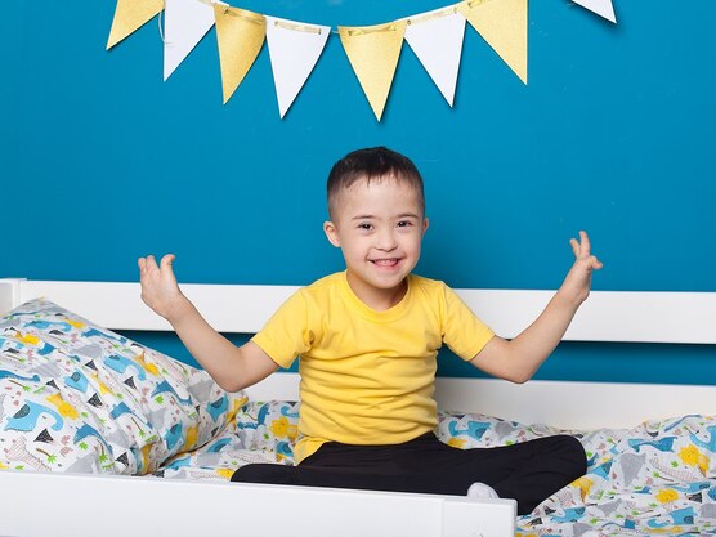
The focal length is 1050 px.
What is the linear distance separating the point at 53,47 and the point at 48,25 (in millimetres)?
46

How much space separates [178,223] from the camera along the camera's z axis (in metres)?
2.16

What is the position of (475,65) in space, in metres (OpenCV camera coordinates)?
(0.23, -0.39, 2.01)

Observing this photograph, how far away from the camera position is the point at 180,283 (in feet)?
6.85

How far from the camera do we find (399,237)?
153cm

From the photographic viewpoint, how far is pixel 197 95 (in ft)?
6.98

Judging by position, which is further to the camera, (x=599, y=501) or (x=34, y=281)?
(x=34, y=281)

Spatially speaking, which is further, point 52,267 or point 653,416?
point 52,267

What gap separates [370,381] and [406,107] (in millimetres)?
679

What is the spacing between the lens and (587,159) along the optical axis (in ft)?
6.50

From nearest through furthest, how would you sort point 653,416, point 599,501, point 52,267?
1. point 599,501
2. point 653,416
3. point 52,267

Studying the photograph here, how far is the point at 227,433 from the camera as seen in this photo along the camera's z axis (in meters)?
1.82

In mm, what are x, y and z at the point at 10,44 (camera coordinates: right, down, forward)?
(-730, -471, 2212)

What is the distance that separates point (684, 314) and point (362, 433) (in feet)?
2.19

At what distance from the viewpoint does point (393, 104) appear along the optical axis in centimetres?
205

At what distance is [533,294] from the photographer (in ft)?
6.27

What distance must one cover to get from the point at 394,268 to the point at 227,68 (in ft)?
2.49

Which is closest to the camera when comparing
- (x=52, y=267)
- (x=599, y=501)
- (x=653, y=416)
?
(x=599, y=501)

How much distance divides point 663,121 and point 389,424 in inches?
32.4

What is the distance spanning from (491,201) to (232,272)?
1.79 ft

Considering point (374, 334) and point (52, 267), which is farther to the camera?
point (52, 267)

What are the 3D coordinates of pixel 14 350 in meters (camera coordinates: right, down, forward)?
(-0.52, 0.12, 1.58)

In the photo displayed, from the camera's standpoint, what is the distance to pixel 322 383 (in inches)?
63.0
